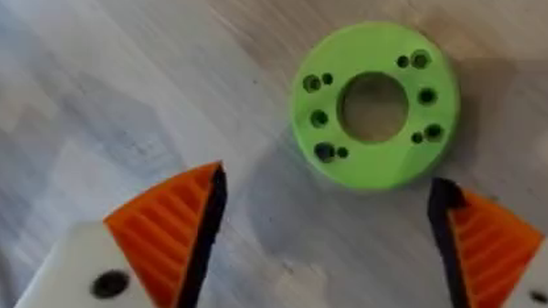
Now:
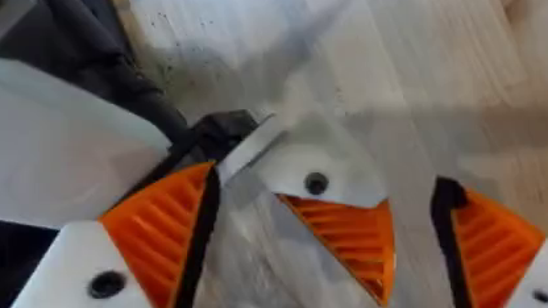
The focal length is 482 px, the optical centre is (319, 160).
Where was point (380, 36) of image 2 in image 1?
out of view
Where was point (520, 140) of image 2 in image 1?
[271, 18]
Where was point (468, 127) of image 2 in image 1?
[205, 30]
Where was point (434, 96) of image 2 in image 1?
[151, 11]
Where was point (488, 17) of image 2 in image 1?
out of view
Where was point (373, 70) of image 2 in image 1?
[75, 11]
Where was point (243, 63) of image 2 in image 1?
out of view
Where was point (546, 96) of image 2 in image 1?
out of view
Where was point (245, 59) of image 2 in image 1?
out of view
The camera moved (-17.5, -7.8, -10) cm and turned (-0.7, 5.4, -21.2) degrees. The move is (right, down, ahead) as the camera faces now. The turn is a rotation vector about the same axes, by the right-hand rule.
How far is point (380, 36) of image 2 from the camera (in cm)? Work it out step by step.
Match in image 1: out of view, so can't triangulate
Depth ≈ 37.8 cm
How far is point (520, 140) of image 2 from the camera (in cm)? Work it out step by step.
Match in image 1: (271, 18)
Lens distortion: small
Without the rotation = (271, 18) rotated by (0.7, -5.4, 21.2) degrees = (282, -6)
Disparity in x = 282 - 520 = -238 px
Pixels from centre = 282 - 319 = -37 px
Depth = (focal length · move right - pixels from centre · move ahead) / disparity = (482 · (-17.5) - (-37) · (-10)) / (-238) = (-8435 - 370) / (-238) = -8805 / (-238) = 37.0 cm
